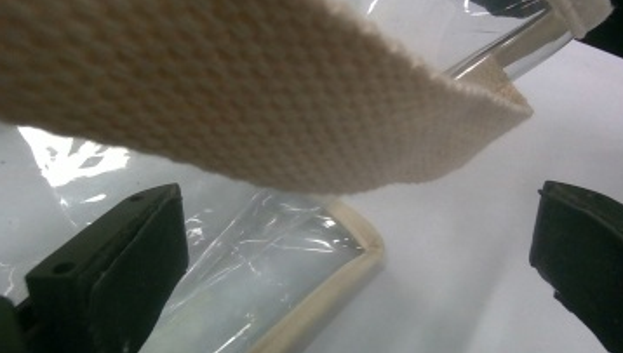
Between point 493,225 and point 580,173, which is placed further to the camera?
point 580,173

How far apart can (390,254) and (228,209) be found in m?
0.085

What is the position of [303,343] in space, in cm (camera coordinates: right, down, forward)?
(-0.3, 6.6, 14.9)

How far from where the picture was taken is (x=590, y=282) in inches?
2.84

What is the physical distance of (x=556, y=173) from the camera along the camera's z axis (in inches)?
10.74

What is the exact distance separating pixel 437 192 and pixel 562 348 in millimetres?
102

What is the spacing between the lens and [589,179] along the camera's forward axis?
0.273 meters

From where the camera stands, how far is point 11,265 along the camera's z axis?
0.155m

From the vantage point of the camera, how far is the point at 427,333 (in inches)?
6.41

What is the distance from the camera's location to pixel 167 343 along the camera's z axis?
0.463ft

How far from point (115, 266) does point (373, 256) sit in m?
0.132

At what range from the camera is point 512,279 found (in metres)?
0.193

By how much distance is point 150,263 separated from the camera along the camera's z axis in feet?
0.241

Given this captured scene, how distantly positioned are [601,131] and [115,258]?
15.93 inches

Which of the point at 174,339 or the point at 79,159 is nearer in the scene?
the point at 174,339

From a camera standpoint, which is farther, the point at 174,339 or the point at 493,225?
the point at 493,225

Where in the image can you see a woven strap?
[213, 77]

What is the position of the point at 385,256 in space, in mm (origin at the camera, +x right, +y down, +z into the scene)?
(37, 40, 190)

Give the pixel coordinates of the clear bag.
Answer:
(239,253)
